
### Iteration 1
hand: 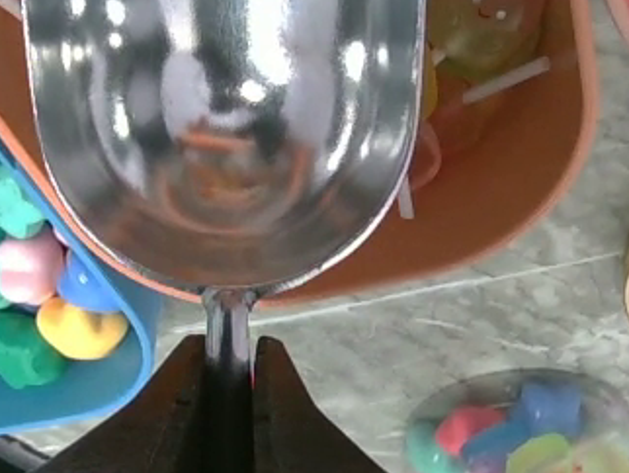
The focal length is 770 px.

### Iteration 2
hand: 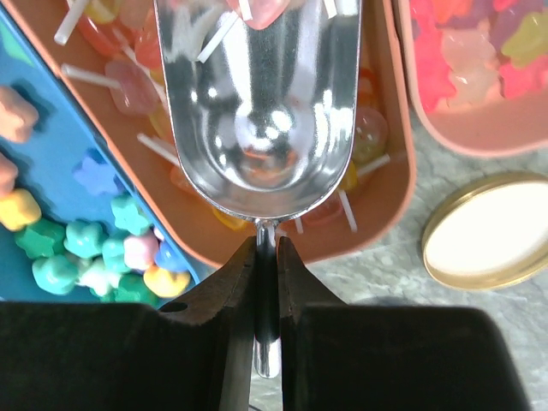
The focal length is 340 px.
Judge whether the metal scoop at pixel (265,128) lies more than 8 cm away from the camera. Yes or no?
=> Yes
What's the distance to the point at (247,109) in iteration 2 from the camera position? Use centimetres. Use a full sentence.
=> Measured from the camera, the point at (247,109) in iteration 2 is 11.0 cm away.
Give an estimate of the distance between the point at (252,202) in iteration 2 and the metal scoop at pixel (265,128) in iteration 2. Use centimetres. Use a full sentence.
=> The direct distance between the point at (252,202) in iteration 2 and the metal scoop at pixel (265,128) in iteration 2 works out to 2.5 cm.
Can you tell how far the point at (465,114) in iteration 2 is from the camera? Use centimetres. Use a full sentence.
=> The camera depth at the point at (465,114) in iteration 2 is 14.1 cm.
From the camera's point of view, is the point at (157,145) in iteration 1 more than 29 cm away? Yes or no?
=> No
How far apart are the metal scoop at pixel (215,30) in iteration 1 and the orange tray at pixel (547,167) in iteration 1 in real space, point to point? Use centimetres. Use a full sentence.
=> A string stretched from the metal scoop at pixel (215,30) in iteration 1 to the orange tray at pixel (547,167) in iteration 1 would measure 6.9 cm.
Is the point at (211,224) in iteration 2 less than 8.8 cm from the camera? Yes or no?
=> No
